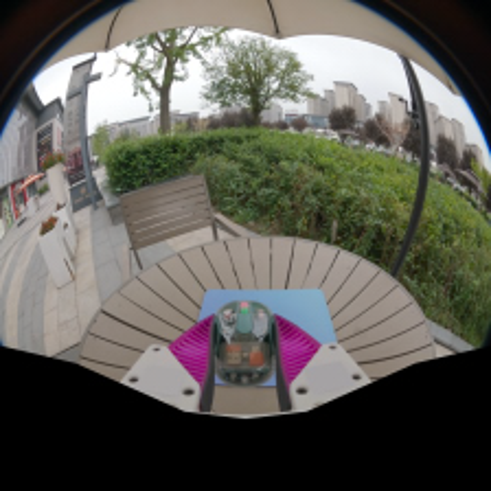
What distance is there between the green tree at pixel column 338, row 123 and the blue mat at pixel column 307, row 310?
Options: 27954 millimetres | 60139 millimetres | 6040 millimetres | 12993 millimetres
6040 millimetres
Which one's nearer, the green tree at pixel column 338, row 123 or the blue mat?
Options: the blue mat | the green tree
the blue mat
